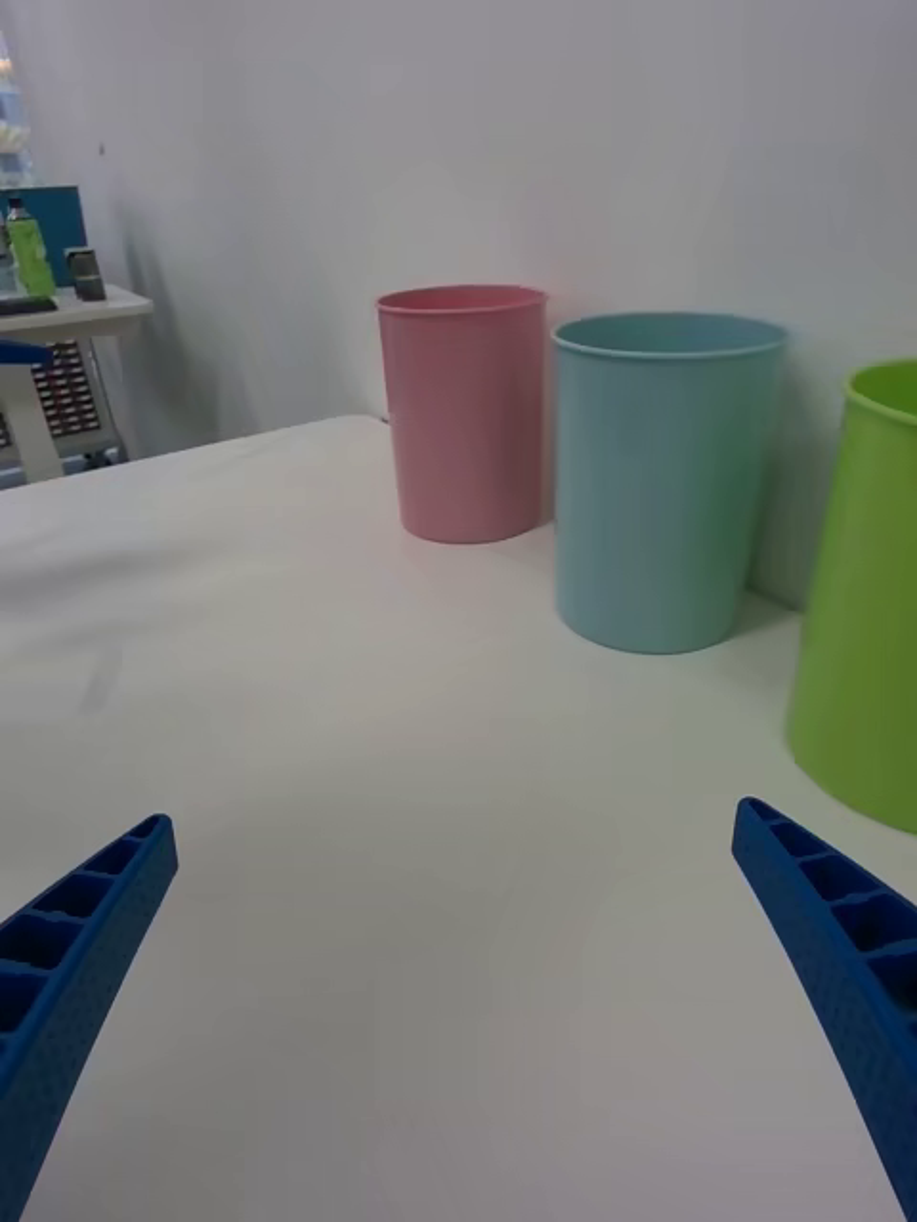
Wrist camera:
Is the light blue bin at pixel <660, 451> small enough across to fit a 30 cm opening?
Yes.
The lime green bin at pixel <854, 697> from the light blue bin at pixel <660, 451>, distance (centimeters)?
19.2 cm.
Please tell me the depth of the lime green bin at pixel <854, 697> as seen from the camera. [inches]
15.7 in.
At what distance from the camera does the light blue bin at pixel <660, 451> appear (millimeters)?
487 mm.
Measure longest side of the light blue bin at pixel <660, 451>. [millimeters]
265 mm.
